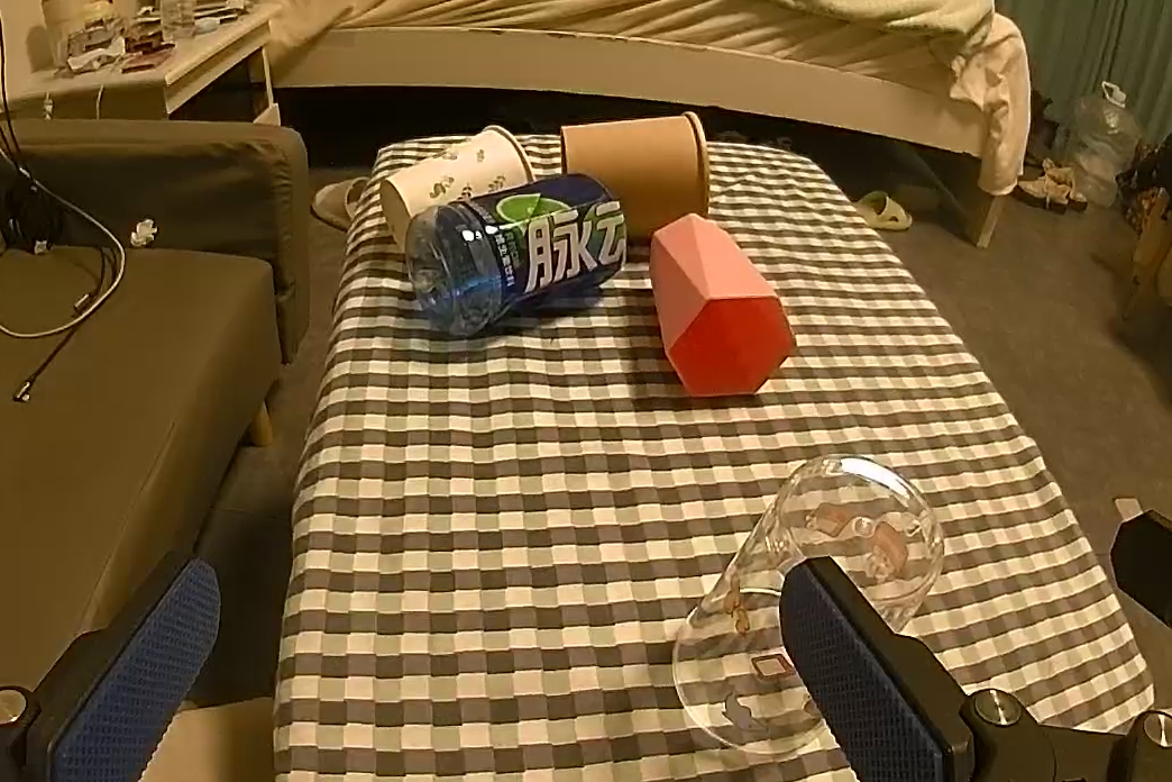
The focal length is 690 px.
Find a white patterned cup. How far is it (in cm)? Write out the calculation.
Pixel: (456, 180)
Edges: (385, 218), (517, 145)
Apparent size = √((517 − 385)² + (218 − 145)²) = 151 px
Physical size ≈ 9.1 cm
Depth = focal length × physical size ÷ apparent size = 690 × 9.1 ÷ 151 = 41.6 cm
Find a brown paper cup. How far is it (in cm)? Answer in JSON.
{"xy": [634, 169], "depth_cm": 40.3}
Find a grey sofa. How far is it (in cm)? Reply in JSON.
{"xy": [56, 457], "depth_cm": 55.6}
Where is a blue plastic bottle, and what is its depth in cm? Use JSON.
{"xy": [512, 253], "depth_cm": 34.2}
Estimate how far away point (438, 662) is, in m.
0.235
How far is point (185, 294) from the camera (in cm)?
74.6
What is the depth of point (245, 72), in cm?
128.2
